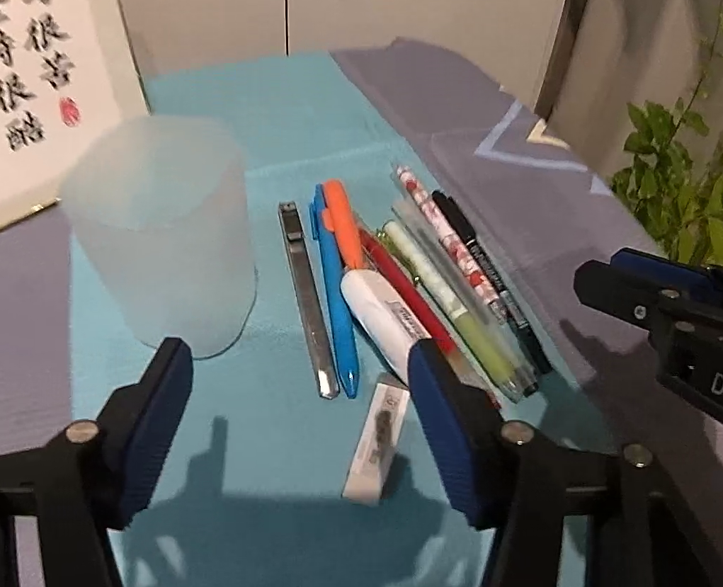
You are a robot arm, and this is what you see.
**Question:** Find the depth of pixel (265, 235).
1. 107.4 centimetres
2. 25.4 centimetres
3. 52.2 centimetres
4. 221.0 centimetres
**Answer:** 2

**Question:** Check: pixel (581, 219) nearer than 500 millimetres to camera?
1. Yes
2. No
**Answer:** 1

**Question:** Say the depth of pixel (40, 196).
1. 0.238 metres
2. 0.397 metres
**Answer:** 1

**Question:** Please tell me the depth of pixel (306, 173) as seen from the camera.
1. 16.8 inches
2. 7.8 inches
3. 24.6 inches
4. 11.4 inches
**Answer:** 4

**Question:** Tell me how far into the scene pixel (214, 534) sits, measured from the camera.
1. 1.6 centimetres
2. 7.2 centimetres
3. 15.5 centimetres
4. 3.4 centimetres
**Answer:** 3

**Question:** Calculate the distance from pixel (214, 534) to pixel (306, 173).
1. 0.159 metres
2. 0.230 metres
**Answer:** 2

